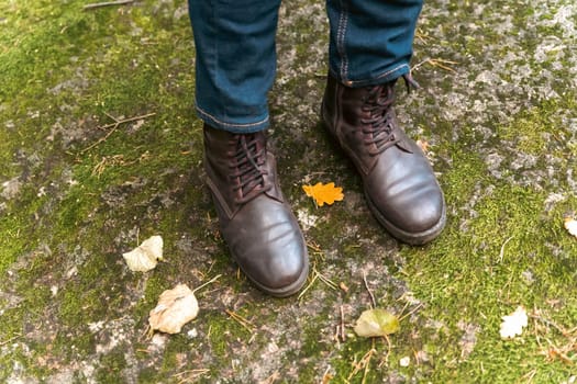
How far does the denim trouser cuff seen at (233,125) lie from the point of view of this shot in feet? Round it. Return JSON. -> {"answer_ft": 4}
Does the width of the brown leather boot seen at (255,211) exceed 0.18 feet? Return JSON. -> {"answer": true}
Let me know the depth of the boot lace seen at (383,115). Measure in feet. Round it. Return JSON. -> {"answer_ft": 4}
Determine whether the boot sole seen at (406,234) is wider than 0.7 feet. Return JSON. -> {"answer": false}
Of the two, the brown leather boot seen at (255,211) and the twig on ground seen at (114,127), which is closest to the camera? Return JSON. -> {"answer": "brown leather boot"}
